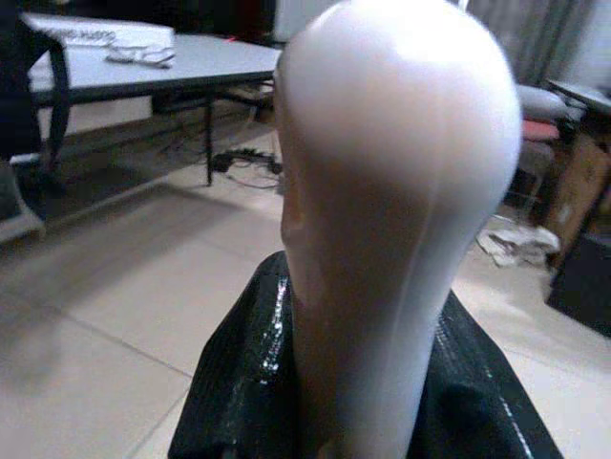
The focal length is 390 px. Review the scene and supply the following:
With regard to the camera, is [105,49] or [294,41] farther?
[105,49]

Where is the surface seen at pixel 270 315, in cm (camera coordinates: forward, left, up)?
(6.3, 0.6, -1.4)

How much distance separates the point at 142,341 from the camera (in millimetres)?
921

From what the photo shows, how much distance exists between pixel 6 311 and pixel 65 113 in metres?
0.695

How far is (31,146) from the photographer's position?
16.95 inches

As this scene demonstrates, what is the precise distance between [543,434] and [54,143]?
61.9 centimetres

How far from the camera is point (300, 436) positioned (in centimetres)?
6.8

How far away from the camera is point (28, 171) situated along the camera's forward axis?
1.441ft

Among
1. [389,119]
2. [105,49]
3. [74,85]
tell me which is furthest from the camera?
[105,49]

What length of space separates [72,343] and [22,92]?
68.7 cm

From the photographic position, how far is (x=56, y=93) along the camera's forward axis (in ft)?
1.666

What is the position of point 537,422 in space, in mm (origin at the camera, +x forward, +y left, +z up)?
(56, -33, -28)

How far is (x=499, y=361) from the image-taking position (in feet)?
0.198

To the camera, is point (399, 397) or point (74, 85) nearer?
point (399, 397)

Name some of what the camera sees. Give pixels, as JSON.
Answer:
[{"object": "broom handle", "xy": [391, 191]}]

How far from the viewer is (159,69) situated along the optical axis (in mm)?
746

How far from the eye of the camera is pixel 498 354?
0.062 meters

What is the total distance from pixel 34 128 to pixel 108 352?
0.628 m
